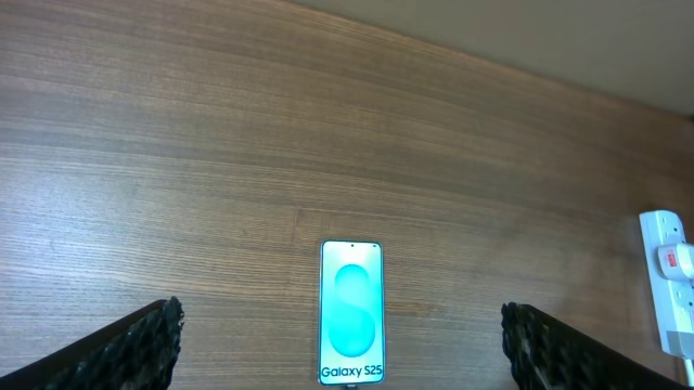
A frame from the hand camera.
Find the distance between point (523, 48) and the camera. Tell me briefly.
Estimated at 52.4 cm.
Taking 30 cm as the threshold, is point (604, 215) beyond it from the camera? (yes/no)
yes
Roughly how far is point (665, 192) from point (604, 215) in the actual scene? Tell me briefly.
Around 15.3 cm.
How much extra distance from the camera does point (666, 77) have compared with point (204, 95)? Answer in a sentence.
Point (666, 77) is farther by 16.0 cm.
Camera distance of point (117, 302)? Tell me briefly.
Approximately 32.0 cm.
